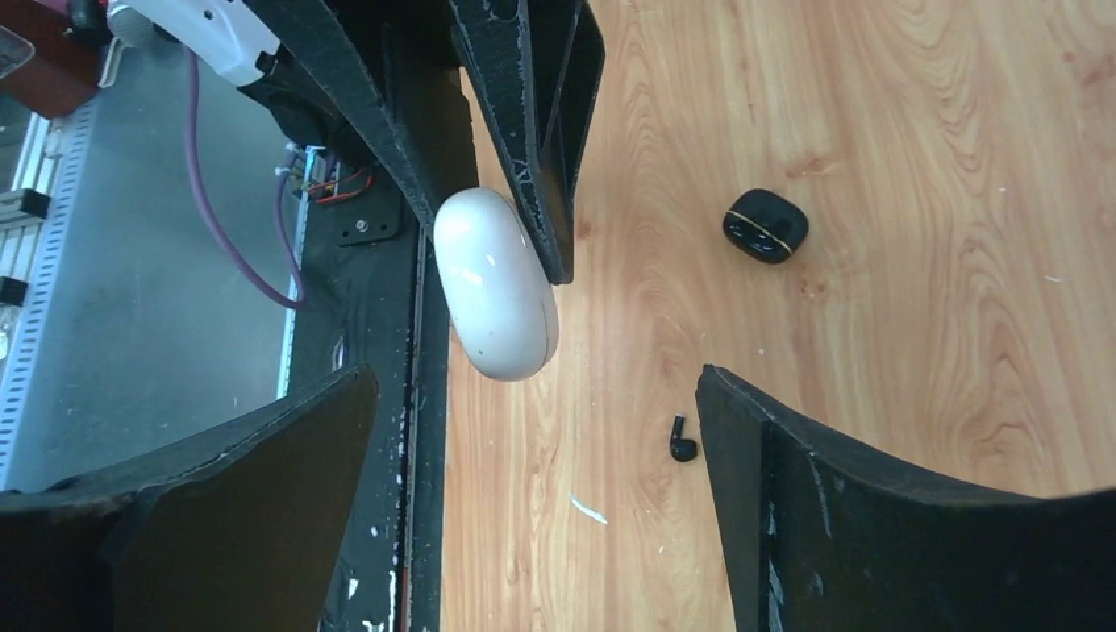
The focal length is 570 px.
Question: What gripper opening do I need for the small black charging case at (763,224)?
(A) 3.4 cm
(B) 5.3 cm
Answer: B

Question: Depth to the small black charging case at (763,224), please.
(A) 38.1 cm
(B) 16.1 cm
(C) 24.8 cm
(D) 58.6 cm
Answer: A

